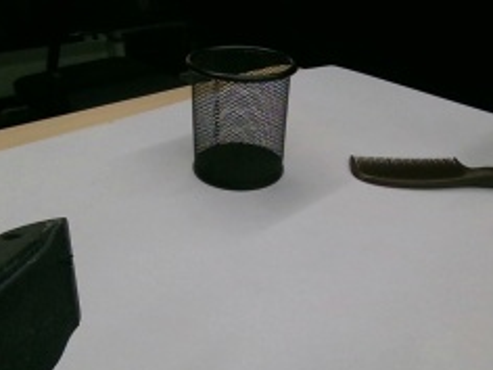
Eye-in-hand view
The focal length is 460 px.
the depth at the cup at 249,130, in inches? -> ~14.3 inches
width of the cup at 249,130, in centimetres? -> ~7.5 centimetres
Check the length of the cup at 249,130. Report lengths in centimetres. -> ~12.5 centimetres
